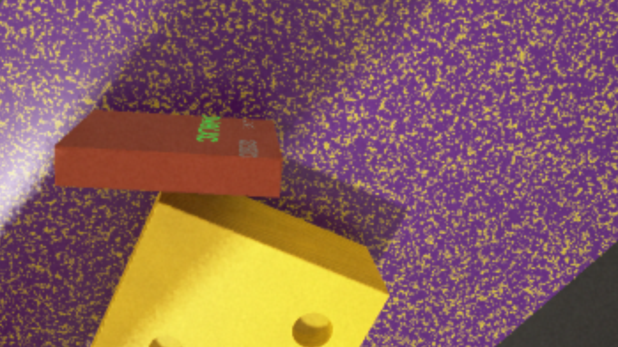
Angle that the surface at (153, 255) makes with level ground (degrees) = 0
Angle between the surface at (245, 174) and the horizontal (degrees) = 0
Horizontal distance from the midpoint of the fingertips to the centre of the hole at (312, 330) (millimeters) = 78
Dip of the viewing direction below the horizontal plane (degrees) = 69
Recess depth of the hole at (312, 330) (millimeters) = 9
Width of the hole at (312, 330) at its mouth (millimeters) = 18
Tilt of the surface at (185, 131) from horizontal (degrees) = 90
